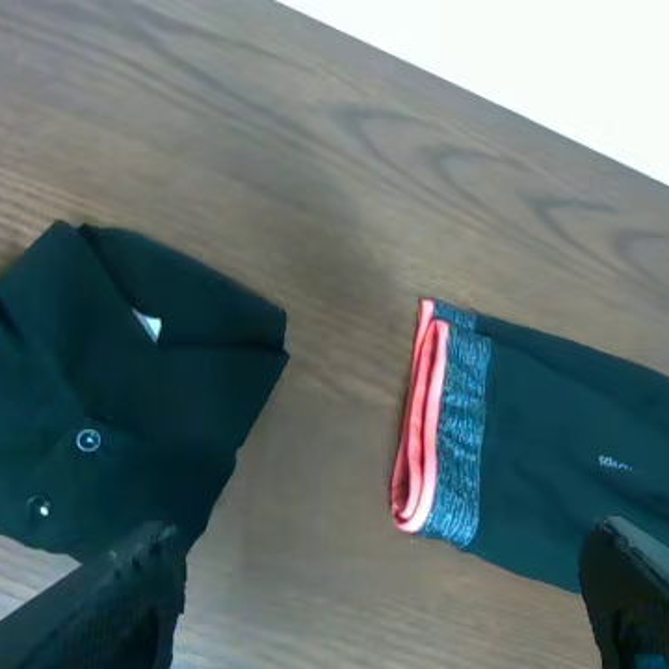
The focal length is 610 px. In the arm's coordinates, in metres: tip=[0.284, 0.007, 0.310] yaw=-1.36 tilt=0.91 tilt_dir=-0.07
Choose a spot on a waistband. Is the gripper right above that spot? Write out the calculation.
Waistband: pixel (435, 437)
Spot straight below the gripper: (206, 581)
Error right in the image ≈ 0.140 m
Error up in the image ≈ 0.097 m
Image right, in the arm's axes = (cos(yaw), sin(yaw)) = (cos(-1.36), sin(-1.36)) = (0.209, -0.978)
Image up, in the arm's axes = (-sin(yaw), cos(yaw)) = (0.978, 0.209)
Move = error right × image right + error up × image up = 0.140 × (0.209, -0.978) + 0.097 × (0.978, 0.209) = (0.124, -0.117) m
Target = tip + move = (0.284, 0.007) + (0.124, -0.117) = (0.408, -0.110) m
Distance to move = √(0.124² + (-0.117)²) = 0.170 m
Lined up (within 0.02 m)? 0.170 ≥ 0.02, so no
